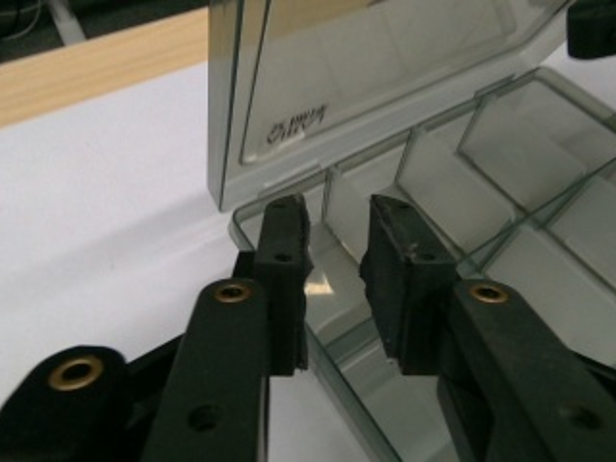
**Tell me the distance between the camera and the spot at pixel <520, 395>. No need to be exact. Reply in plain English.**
Around 5 cm.

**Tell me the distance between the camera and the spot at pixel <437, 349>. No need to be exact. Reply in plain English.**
Around 8 cm.

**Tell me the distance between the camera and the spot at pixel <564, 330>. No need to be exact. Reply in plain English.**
Around 17 cm.

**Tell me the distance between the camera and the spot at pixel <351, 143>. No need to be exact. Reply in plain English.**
Around 19 cm.

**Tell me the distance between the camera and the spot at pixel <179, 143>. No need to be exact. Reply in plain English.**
Around 24 cm.

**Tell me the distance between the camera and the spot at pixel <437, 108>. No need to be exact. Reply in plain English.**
Around 21 cm.

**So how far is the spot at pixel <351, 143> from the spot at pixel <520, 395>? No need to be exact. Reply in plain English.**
~15 cm

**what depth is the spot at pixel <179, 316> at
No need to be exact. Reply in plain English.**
It's 18 cm away.

